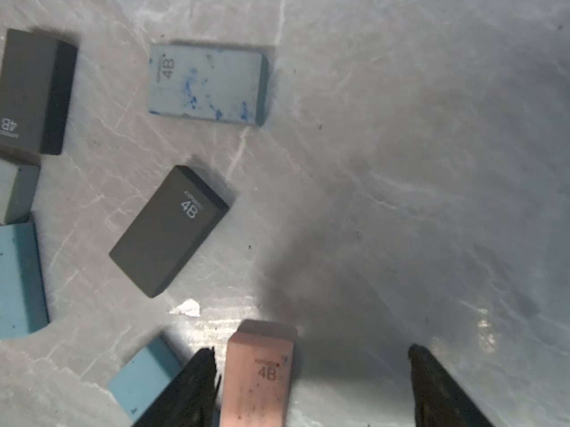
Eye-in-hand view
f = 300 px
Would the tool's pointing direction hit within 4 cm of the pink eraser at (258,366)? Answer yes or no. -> yes
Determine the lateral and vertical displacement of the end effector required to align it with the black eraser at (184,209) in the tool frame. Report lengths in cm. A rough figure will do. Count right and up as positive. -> [-5, 3]
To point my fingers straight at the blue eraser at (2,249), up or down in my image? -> up
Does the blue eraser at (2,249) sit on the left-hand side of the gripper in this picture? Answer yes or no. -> yes
